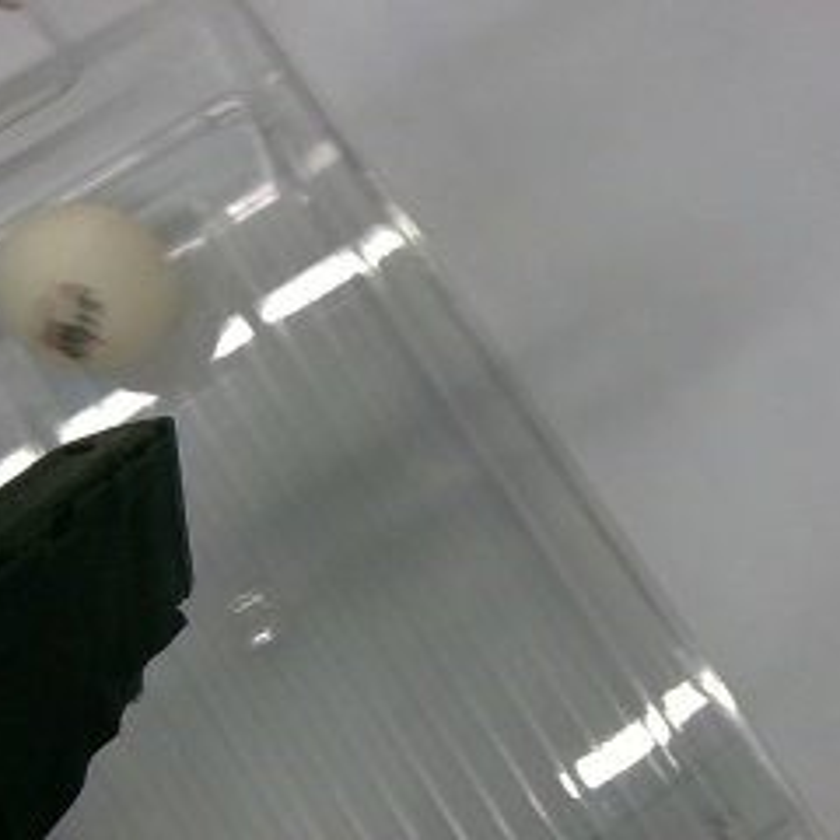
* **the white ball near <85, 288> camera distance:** 187 millimeters
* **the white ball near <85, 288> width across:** 43 millimeters
